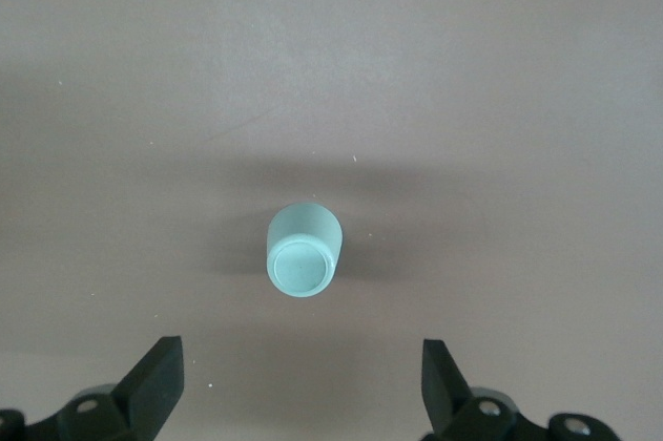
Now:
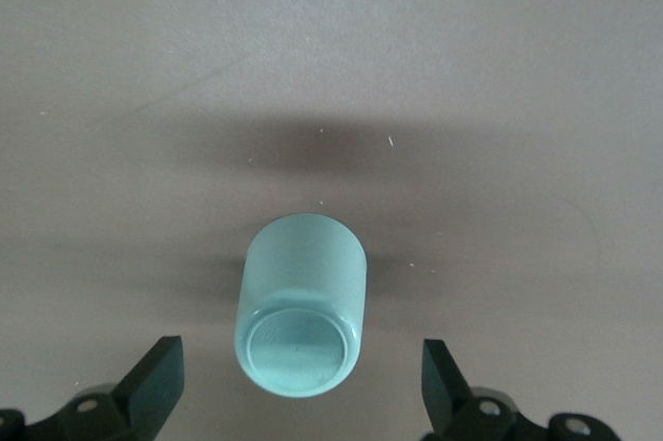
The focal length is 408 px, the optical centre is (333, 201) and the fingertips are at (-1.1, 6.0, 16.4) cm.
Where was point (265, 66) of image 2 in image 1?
[284, 116]
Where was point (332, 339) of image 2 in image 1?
[318, 260]
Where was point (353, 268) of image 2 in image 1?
[334, 233]
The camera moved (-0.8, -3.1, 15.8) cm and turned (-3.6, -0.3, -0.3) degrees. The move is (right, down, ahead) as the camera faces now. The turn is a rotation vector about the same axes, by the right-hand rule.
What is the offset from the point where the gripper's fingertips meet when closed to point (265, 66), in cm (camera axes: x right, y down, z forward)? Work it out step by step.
In image 1: (284, 116)
Lens distortion: small
Corrected for the turn = (284, 116) rotated by (3.6, 0.3, 0.3) degrees = (286, 89)
Shift in y = 89 - 66 = 23 px
Pixels from centre = 89 - 201 = -112 px
Depth = (focal length * move down - pixels from centre * move ahead) / shift = (408 * (-3.1) - (-112) * 15.8) / 23 = (-1264.8 - (-1769.6)) / 23 = 504.8 / 23 = 21.9 cm
Right of the camera = (x - centre x) * depth / focal length = (265 - 333) * 21.9 / 408 = -3.6 cm
Down from the camera = (y - centre y) * depth / focal length = (66 - 201) * 21.9 / 408 = -7.2 cm
Offset = (right, down, depth) - fingertips = (-3.6, -7.2, 21.9) - (-1.1, 6.0, 16.4) = (-2.5, -13.2, 5.5) cm
Between the fingers? no
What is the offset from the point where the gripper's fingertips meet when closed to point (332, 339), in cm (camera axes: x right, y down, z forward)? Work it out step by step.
In image 1: (318, 260)
Lens distortion: small
Corrected for the turn = (318, 260) rotated by (3.6, 0.3, 0.3) degrees = (320, 234)
Shift in y = 234 - 339 = -105 px
Pixels from centre = 234 - 201 = 33 px
Depth = (focal length * move down - pixels from centre * move ahead) / shift = (408 * (-3.1) - 33 * 15.8) / (-105) = (-1264.8 - 521.4) / (-105) = -1786.2 / (-105) = 17.0 cm
Right of the camera = (x - centre x) * depth / focal length = (332 - 333) * 17.0 / 408 = 0.0 cm
Down from the camera = (y - centre y) * depth / focal length = (339 - 201) * 17.0 / 408 = 5.8 cm
Offset = (right, down, depth) - fingertips = (0.0, 5.8, 17.0) - (-1.1, 6.0, 16.4) = (1.1, -0.2, 0.6) cm
Between the fingers? maybe
